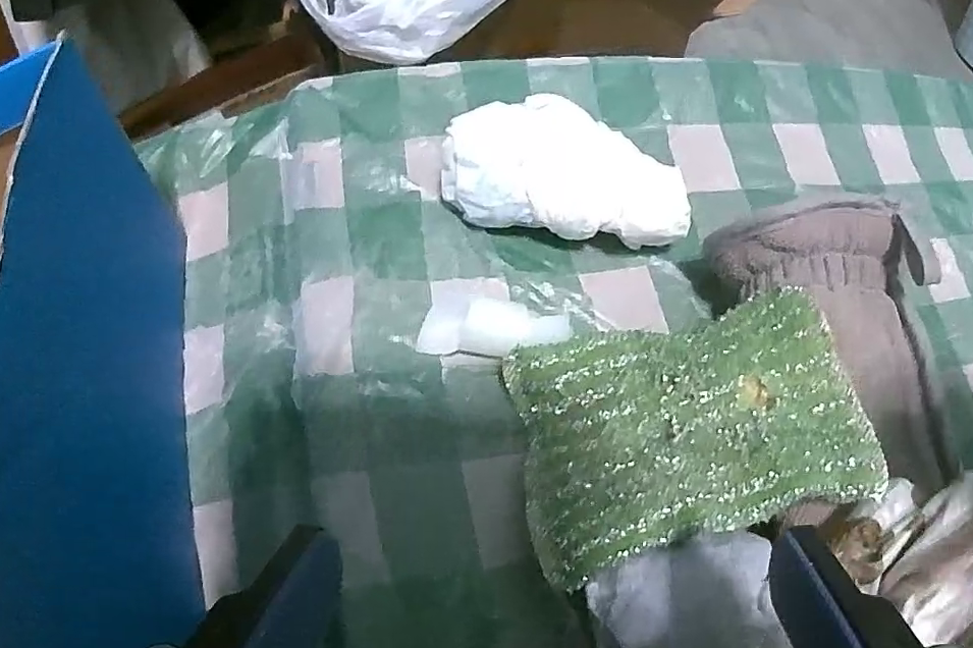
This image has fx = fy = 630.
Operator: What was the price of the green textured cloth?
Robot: The photo cannot tell.
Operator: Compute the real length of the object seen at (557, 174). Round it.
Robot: Approx. 9 centimeters.
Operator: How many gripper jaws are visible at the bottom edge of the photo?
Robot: Two gripper jaws are visible.
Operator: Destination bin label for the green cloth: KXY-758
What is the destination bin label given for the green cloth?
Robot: The destination bin label is KXY-758.
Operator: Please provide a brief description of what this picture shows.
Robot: The picture shows a table with a green and white checked covering, on which lie a white bundle, a green textured cloth, a greyish-brown fabric item and a blue box at the left, with two dark gripper jaws at the bottom edge.
